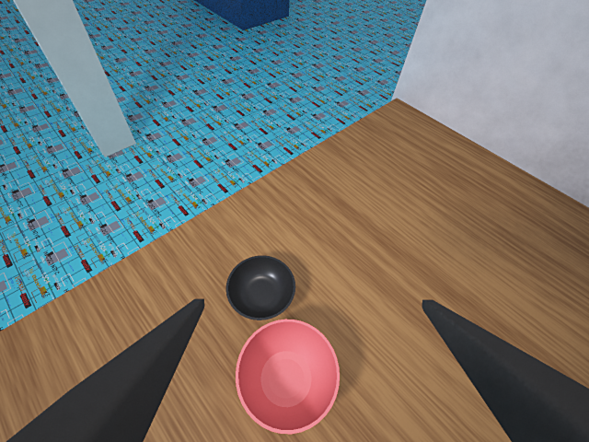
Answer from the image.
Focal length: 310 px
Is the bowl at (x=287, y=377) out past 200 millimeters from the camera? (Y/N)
Y
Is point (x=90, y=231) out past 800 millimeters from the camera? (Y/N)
Y
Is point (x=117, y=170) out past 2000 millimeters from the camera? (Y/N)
N
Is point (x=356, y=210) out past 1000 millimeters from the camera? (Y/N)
N
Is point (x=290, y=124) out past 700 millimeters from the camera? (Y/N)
Y
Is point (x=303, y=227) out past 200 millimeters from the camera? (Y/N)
Y
